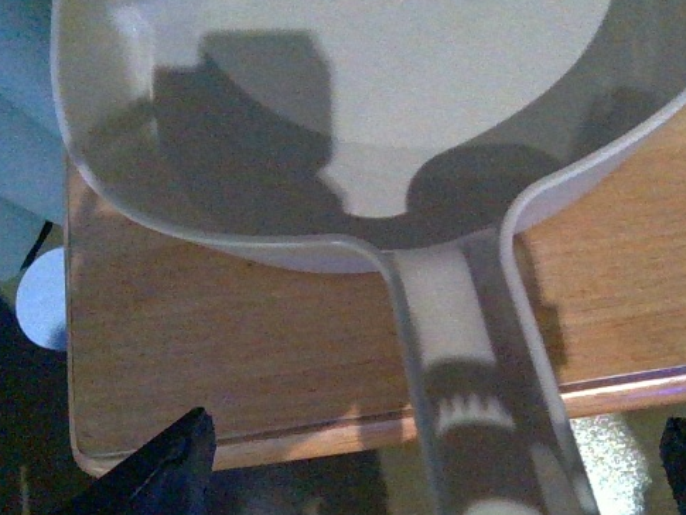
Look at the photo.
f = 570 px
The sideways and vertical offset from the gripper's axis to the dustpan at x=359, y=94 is 2 cm left and 3 cm up.
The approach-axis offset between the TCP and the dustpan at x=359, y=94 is 16 cm.
